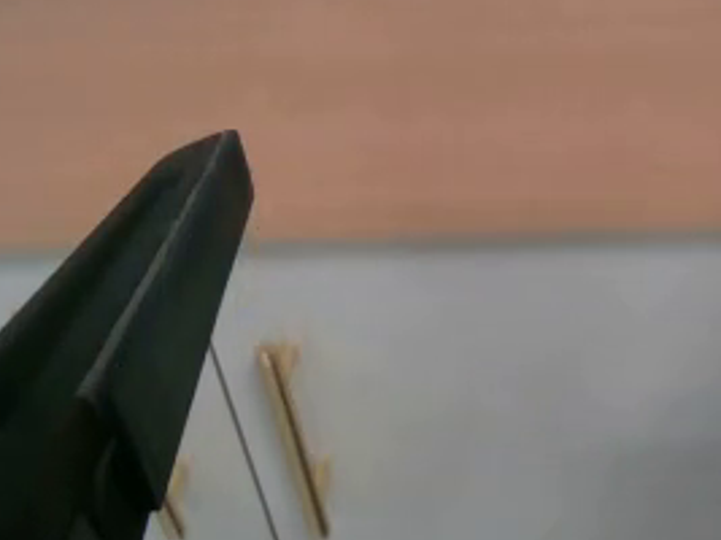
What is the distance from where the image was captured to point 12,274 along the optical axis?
412 millimetres

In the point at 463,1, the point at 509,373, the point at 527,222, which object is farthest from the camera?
the point at 463,1

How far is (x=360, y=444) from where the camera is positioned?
1.611 feet

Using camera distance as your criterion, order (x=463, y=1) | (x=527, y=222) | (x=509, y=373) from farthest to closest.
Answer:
(x=463, y=1), (x=509, y=373), (x=527, y=222)

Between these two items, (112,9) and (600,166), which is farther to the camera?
(112,9)

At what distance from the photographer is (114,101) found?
0.478m

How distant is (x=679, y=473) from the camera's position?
0.491 meters

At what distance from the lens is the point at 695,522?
0.526 metres

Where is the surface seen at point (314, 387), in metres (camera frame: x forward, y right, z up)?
(0.460, -0.020, -0.058)

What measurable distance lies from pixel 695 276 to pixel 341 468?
23.0cm

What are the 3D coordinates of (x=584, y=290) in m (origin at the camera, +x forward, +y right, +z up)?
(0.394, 0.104, -0.010)

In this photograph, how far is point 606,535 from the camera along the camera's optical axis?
0.542 metres

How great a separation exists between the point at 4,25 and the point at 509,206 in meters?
0.366

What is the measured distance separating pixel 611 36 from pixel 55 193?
0.974 feet

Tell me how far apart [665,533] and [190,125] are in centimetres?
37.1

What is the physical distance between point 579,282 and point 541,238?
0.035 meters

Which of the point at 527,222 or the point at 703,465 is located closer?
the point at 527,222

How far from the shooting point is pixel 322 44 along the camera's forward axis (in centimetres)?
50.1

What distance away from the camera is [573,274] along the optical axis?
15.27 inches

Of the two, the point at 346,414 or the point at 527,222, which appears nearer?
the point at 527,222

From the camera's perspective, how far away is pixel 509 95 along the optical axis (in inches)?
17.08

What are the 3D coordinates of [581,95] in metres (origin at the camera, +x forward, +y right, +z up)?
(0.426, 0.112, 0.088)

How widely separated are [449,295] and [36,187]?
193 millimetres
